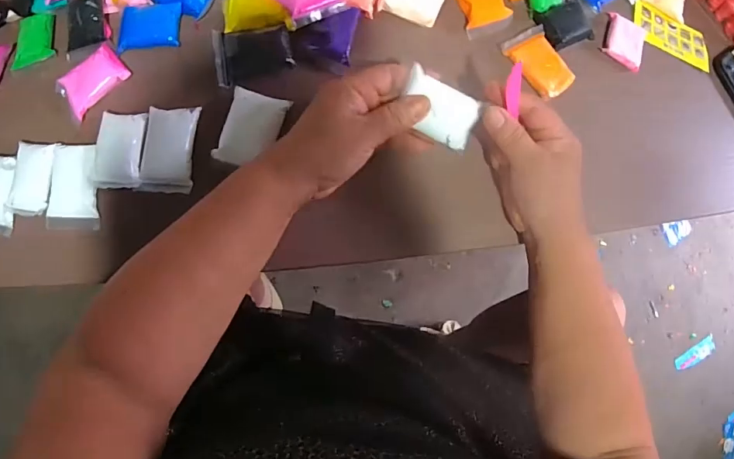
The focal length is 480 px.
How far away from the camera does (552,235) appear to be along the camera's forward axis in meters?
0.344

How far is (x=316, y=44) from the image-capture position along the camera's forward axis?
1.288 feet

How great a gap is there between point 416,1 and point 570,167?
0.696 ft

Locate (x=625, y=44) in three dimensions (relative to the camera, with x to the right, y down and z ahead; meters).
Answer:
(0.276, -0.199, 0.430)

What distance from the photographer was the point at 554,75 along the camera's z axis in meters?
0.409

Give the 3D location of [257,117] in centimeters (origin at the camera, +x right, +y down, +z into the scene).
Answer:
(-9.0, -9.0, 37.4)

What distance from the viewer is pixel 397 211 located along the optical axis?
0.419 m

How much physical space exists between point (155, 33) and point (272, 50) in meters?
0.115

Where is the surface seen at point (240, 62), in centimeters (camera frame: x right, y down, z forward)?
(-11.2, -14.2, 38.6)

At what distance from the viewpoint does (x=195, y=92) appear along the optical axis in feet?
1.266

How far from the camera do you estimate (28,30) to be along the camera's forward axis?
1.175ft

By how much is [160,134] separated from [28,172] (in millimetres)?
140

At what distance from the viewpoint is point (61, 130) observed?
0.373 meters

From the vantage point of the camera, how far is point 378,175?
426 millimetres

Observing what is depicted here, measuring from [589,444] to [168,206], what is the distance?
1.253 feet

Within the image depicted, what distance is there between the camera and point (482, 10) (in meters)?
0.416

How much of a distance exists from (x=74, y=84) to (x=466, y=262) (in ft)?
2.853

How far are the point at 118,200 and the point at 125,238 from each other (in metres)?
0.033
